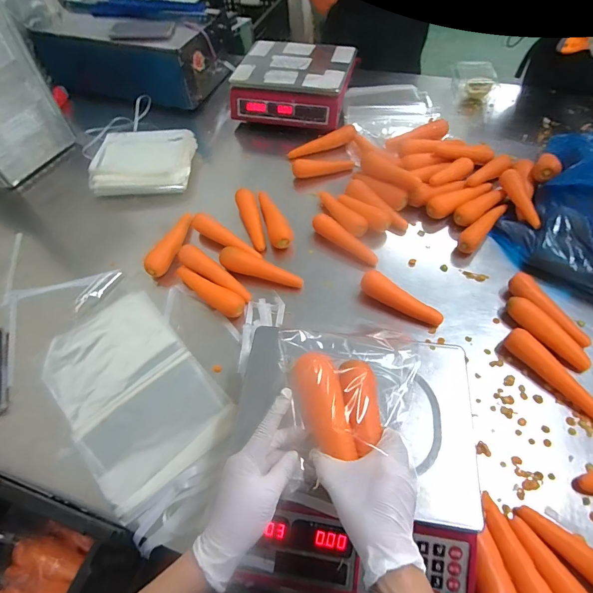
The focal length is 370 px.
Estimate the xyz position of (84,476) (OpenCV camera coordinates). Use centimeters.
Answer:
(-31.1, 26.4, 53.8)

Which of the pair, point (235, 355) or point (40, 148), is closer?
point (235, 355)

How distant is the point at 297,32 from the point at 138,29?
1792 mm

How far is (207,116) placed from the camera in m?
1.055

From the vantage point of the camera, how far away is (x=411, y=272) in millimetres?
719

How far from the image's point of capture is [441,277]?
2.330 feet

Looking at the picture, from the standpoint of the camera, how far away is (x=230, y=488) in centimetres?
34.7

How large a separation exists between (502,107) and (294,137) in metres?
0.581

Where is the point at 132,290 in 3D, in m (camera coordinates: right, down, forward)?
(-0.323, -0.011, 0.722)

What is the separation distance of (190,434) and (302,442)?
9.49 inches

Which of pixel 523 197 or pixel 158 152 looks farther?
pixel 158 152

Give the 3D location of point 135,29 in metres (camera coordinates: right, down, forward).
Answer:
(-0.432, -0.717, 0.986)

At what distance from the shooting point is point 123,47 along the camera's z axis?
97.8 cm

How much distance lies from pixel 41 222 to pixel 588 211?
126.0 centimetres

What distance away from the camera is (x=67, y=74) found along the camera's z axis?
3.523 feet

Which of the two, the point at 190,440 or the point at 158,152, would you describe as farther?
the point at 158,152

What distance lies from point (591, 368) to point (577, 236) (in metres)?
0.236

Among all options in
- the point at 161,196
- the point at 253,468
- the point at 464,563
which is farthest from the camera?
the point at 161,196

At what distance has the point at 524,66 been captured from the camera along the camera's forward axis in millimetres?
1145

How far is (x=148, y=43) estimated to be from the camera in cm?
98.0

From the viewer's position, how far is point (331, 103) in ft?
3.038

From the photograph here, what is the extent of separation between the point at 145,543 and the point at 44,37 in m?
1.278

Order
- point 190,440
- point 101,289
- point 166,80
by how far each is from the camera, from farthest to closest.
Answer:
point 166,80
point 101,289
point 190,440
